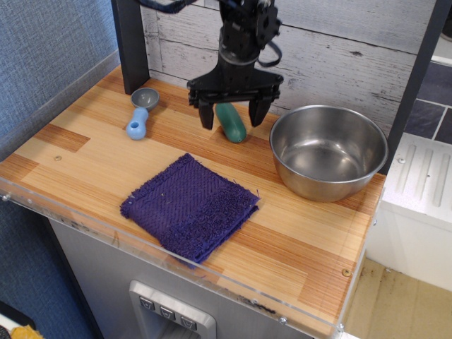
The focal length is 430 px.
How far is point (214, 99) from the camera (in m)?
0.465
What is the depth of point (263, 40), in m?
0.391
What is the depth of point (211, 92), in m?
0.465
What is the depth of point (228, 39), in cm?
39.9
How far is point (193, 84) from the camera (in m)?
0.445
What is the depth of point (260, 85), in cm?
45.1
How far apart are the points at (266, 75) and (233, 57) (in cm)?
6.4
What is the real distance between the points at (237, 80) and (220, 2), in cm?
8.5
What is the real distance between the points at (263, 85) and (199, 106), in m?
0.072
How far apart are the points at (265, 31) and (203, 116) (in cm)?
12.5
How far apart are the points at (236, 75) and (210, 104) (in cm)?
4.6
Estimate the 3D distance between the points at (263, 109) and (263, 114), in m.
0.011
